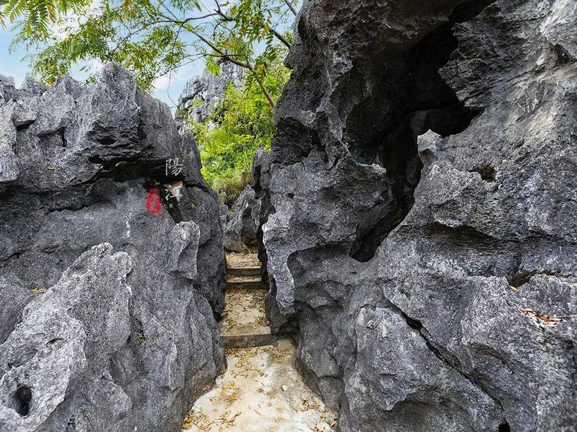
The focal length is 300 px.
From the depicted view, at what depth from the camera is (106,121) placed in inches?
165

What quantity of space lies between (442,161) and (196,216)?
451cm

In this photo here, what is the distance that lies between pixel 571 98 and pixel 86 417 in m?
5.42

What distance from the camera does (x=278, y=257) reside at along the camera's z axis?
5054 millimetres

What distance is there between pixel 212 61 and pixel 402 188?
589cm

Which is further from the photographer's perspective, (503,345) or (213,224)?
(213,224)

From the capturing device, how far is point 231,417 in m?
4.35

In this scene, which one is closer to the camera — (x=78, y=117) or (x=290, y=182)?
(x=78, y=117)

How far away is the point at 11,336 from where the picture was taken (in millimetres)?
2824

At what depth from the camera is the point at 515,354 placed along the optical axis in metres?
2.42

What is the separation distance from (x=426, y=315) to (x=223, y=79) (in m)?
36.0

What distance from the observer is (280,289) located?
5.08m

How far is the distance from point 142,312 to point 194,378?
145cm

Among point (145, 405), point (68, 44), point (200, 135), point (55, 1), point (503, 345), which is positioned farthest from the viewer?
point (200, 135)

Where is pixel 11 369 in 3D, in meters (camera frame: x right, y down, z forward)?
(-2.37, 1.32, 2.58)

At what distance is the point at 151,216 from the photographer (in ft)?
15.8

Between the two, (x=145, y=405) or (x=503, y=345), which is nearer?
(x=503, y=345)

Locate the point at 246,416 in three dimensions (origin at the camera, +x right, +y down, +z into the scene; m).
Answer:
(-0.60, 2.90, 4.36)

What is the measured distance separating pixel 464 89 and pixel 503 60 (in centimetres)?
46

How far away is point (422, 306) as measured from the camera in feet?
10.9

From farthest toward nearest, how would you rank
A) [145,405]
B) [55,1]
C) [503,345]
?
1. [55,1]
2. [145,405]
3. [503,345]

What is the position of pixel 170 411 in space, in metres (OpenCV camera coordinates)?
(-1.54, 2.57, 3.97)

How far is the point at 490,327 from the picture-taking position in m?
2.55
